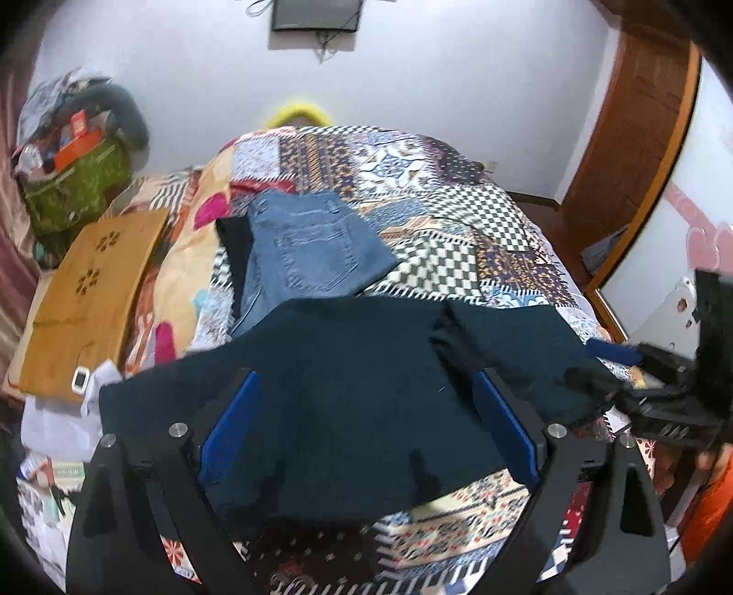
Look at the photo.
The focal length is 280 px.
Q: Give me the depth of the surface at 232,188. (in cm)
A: about 53.3 centimeters
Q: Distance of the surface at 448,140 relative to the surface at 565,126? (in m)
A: about 1.052 meters
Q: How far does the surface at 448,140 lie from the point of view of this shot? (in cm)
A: about 148.7 centimeters
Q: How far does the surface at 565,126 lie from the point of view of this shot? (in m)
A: about 1.436 meters
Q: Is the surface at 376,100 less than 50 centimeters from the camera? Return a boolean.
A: false
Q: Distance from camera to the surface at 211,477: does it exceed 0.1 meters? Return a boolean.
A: false
